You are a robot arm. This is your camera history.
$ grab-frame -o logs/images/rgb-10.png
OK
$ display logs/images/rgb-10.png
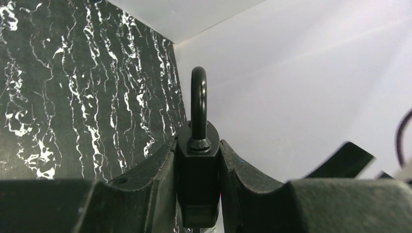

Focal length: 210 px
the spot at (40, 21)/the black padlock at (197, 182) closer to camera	the black padlock at (197, 182)
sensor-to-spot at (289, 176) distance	65 cm
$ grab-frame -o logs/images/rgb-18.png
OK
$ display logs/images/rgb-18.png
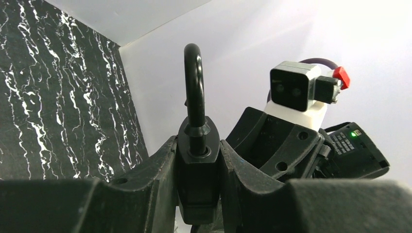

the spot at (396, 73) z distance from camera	61 cm
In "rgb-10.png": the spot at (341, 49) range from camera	61 cm
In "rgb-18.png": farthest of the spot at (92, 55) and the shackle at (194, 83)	the spot at (92, 55)
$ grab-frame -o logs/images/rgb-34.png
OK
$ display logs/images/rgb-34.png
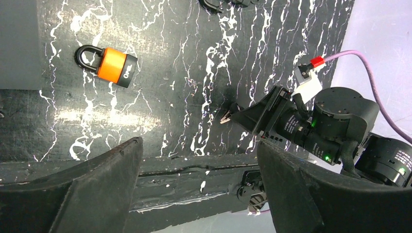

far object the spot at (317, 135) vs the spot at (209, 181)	the spot at (209, 181)
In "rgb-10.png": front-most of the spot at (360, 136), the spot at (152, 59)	the spot at (360, 136)
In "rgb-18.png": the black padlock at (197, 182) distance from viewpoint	12 cm
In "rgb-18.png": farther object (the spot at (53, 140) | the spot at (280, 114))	the spot at (53, 140)
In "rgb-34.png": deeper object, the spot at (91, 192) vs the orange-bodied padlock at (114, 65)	the orange-bodied padlock at (114, 65)
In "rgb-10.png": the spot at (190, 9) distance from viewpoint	72 cm
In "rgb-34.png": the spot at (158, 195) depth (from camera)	40 cm
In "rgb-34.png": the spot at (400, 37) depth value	60 cm
